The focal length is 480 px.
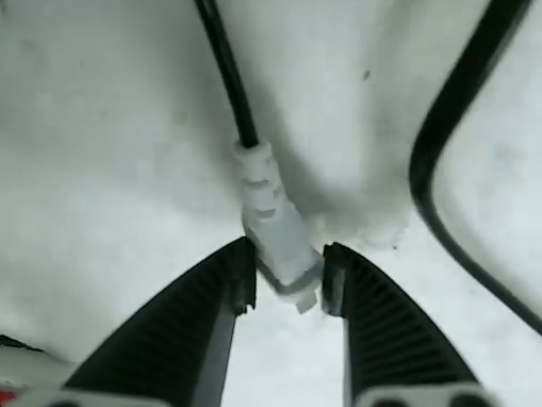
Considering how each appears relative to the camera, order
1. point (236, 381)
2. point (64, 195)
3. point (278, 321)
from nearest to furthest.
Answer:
point (64, 195), point (278, 321), point (236, 381)

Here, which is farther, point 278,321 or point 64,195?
point 278,321

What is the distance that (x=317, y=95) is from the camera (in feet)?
0.284

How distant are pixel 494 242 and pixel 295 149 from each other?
0.048 meters

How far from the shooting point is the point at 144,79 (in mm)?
96

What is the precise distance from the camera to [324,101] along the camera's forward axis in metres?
0.087

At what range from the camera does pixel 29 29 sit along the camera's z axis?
0.316ft

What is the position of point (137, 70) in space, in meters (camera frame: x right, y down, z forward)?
(-0.026, -0.026, 0.095)

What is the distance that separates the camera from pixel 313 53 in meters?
0.080

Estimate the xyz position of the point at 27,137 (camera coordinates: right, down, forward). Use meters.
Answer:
(-0.060, -0.016, 0.122)

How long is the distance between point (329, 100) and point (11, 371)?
224 mm

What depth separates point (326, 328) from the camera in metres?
0.152

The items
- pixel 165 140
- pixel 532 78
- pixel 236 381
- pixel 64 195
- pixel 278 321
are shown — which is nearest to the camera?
pixel 532 78

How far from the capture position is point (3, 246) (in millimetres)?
171

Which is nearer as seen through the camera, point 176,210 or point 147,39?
point 147,39

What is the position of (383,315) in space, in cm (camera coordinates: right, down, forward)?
(2.4, 2.3, 9.9)

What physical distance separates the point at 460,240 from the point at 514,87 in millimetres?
39

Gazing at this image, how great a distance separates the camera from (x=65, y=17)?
0.299 ft

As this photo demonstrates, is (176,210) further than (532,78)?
Yes

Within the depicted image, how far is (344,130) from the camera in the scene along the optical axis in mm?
90

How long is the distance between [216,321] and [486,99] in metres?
0.067

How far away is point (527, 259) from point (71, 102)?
106 mm

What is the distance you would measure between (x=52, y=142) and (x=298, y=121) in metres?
0.064
